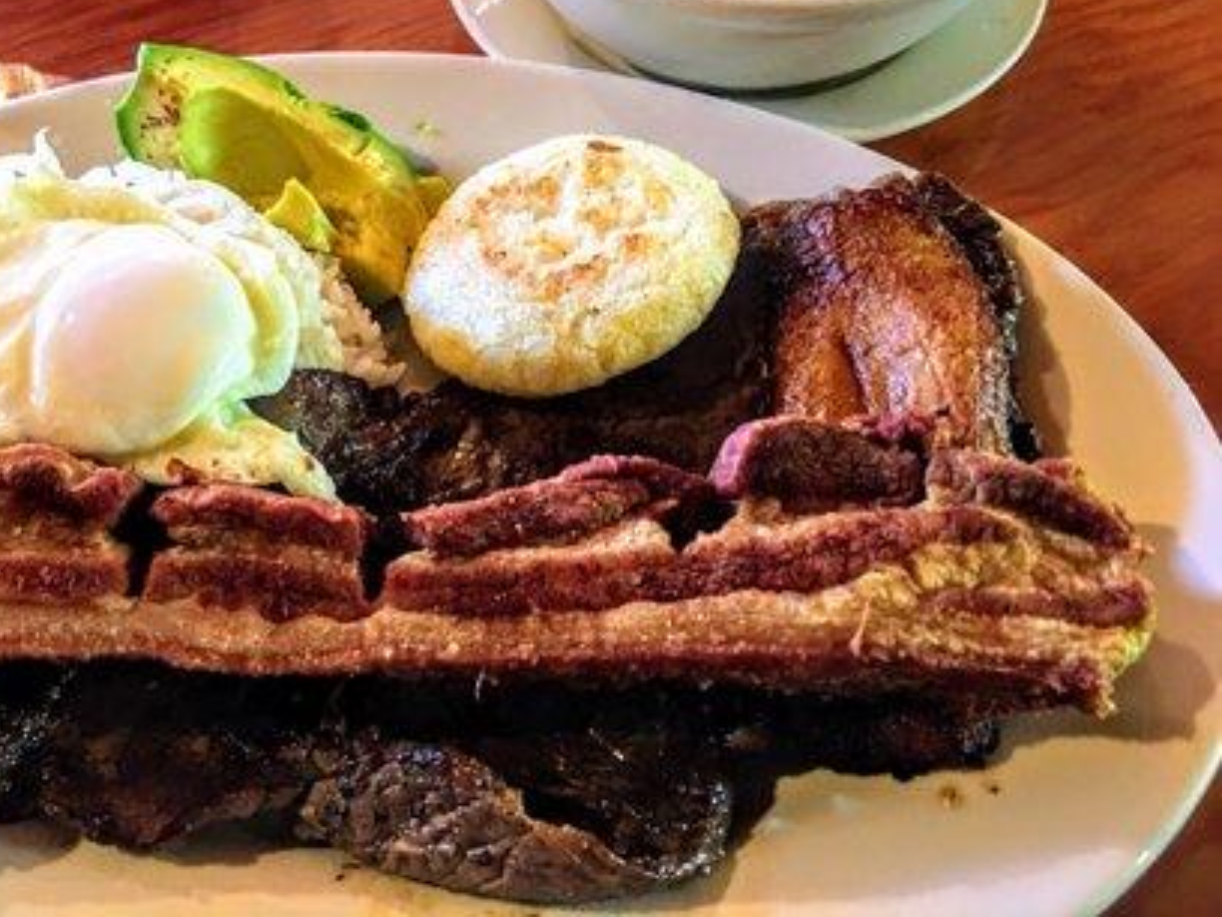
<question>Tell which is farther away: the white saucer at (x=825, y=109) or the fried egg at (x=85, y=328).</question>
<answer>white saucer</answer>
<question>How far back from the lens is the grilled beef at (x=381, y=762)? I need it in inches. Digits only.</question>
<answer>19.2</answer>
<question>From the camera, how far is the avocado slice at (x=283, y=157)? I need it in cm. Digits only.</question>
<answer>59.4</answer>
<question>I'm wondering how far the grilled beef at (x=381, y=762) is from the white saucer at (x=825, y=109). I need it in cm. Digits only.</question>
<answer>21.0</answer>
